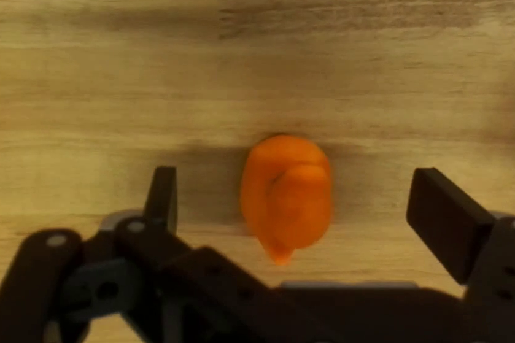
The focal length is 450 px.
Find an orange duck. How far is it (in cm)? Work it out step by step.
Pixel: (285, 183)
Edge pixels: (283, 135), (288, 261)
Apparent size = √((288 − 283)² + (261 − 135)²) = 126 px
Actual size ≈ 5.2 cm
Distance from the camera = focal length × actual size ÷ apparent size = 450 × 5.2 ÷ 126 = 18.6 cm
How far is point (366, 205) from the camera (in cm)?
21.0
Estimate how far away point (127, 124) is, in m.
0.202
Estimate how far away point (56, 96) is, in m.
0.199
